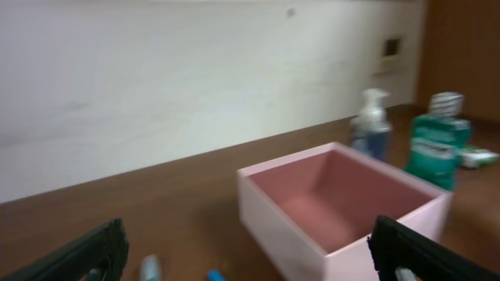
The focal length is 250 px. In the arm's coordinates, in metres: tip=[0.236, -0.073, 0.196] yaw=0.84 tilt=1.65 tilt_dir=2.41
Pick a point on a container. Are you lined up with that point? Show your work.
Container: at (316, 193)
Going straight down, the gripper lands: below the image
Gap right in the image: about 0.112 m
Gap up in the image: about 0.326 m
Image right, in the arm's axes = (cos(yaw), sin(yaw)) = (cos(0.84), sin(0.84)) = (0.667, 0.745)
Image up, in the arm's axes = (-sin(yaw), cos(yaw)) = (-0.745, 0.667)
Move = gap right * image right + gap up * image up = 0.112 * (0.667, 0.745) + 0.326 * (-0.745, 0.667) = (-0.168, 0.301) m
Target = tip + move = (0.236, -0.073) + (-0.168, 0.301) = (0.068, 0.228) m
Length of the move = sqrt((-0.168)^2 + 0.301^2) = 0.345 m
Lined up (within 0.02 m)? 0.345 >= 0.02, so no
